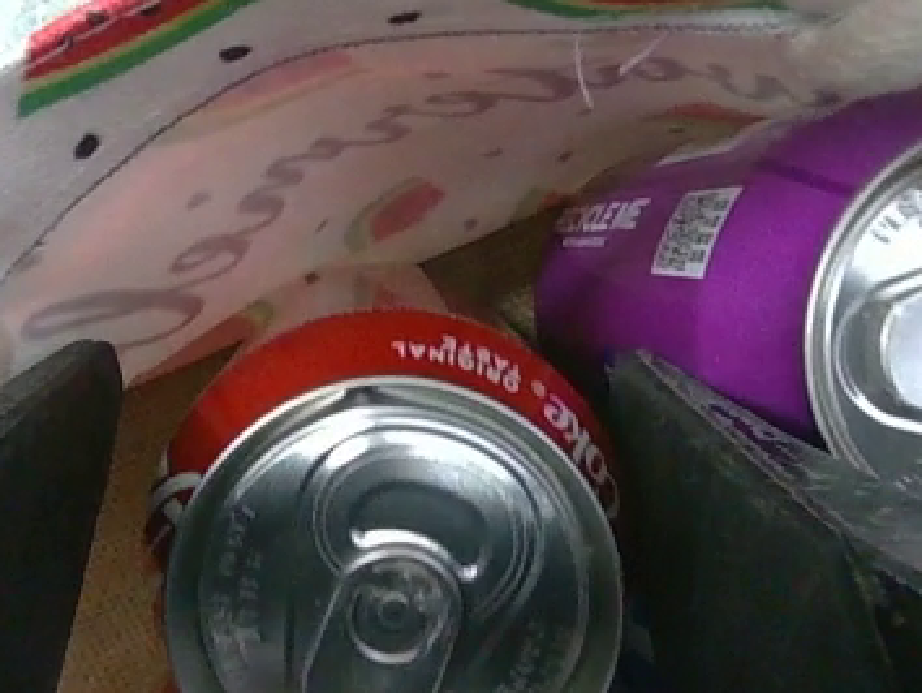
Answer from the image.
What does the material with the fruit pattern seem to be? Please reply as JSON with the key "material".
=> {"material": "fabric"}
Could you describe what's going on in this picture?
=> Two dark gripper fingers reach toward a red Coke can, seen from above with its tab closest to the camera. A purple can lies to the right, partly out of view. Behind them is pale fabric with a watermelon print and cursive lettering that shows through backwards.
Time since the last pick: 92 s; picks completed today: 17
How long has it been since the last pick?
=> 92 s
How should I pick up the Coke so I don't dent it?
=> Grip its sides gently, without squeezing.
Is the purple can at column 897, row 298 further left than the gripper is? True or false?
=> False.
